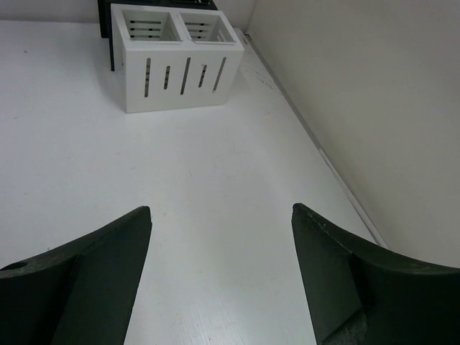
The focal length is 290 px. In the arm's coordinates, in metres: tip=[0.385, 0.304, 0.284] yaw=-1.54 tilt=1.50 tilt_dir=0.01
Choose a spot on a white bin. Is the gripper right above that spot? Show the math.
White bin: pixel (176, 60)
Spot straight below the gripper: (163, 307)
Offset right in the image ~ -0.038 m (measured in the arm's xy plane; from this camera angle, the point appears right of the landing spot)
Offset up in the image ~ 0.321 m
Image right, in the arm's axes = (cos(yaw), sin(yaw)) = (cos(-1.54), sin(-1.54)) = (0.031, -1.000)
Image up, in the arm's axes = (-sin(yaw), cos(yaw)) = (1.000, 0.031)
Move = offset right * image right + offset up * image up = -0.038 * (0.031, -1.000) + 0.321 * (1.000, 0.031) = (0.320, 0.048) m
Goal = tip + move = (0.385, 0.304) + (0.320, 0.048) = (0.705, 0.352) m
Distance to move = sqrt(0.320**2 + 0.048**2) = 0.324 m
Lined up (within 0.02 m)? 0.324 >= 0.02, so no
